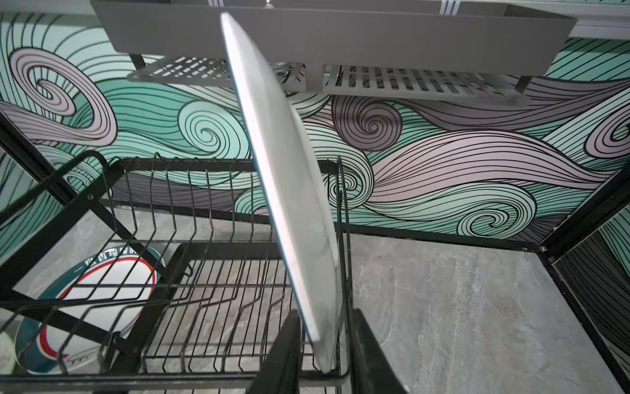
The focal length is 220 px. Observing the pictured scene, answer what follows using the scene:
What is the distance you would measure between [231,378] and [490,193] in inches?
20.58

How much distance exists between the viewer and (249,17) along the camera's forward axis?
17.6 cm

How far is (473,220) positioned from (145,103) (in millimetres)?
704

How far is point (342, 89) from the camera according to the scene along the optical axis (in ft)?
0.674

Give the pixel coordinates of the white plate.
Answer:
[273,153]

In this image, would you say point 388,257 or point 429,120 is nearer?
point 429,120

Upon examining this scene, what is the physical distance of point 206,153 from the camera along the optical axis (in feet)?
1.514

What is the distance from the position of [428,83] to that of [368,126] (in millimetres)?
184

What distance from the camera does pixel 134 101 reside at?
402 mm

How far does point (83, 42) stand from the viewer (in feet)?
1.138

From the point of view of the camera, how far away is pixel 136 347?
313mm

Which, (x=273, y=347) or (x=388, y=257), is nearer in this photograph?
(x=273, y=347)

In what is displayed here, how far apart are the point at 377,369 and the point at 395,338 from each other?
1.190 ft

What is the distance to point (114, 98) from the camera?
1.317 ft

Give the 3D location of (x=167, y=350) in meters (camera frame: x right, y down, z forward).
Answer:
(-0.234, 0.221, 0.336)

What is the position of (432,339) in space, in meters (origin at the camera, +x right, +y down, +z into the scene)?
(0.185, 0.223, 0.367)

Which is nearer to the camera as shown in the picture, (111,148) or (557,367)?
(557,367)

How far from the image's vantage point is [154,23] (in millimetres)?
187
